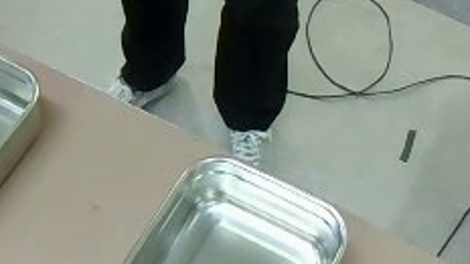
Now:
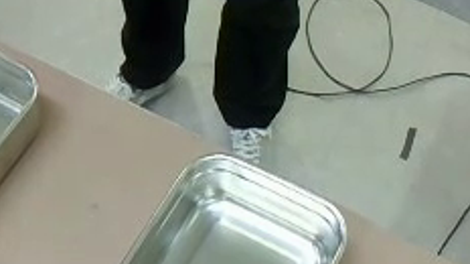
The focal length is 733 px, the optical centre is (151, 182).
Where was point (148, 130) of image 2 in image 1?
[149, 132]
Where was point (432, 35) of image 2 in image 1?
[432, 38]
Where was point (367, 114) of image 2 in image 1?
[367, 116]
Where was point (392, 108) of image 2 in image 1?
[391, 110]
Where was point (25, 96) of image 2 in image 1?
[26, 98]
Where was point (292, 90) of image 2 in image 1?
[292, 92]
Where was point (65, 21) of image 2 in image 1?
[66, 23]
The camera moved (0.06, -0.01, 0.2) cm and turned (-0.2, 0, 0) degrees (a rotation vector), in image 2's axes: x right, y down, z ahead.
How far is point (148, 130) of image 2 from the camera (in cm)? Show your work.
Match in image 1: (149, 132)
Lens distortion: small
Corrected for the turn = (149, 132) rotated by (0.2, 0, 0) degrees = (149, 129)
Parallax in x = 149 - 148 = 1 px, too small to triangulate
Estimated depth ≈ 61.4 cm
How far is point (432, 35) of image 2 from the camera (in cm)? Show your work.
Match in image 1: (432, 38)
Lens distortion: too large to triangulate
Estimated depth ≈ 176.8 cm
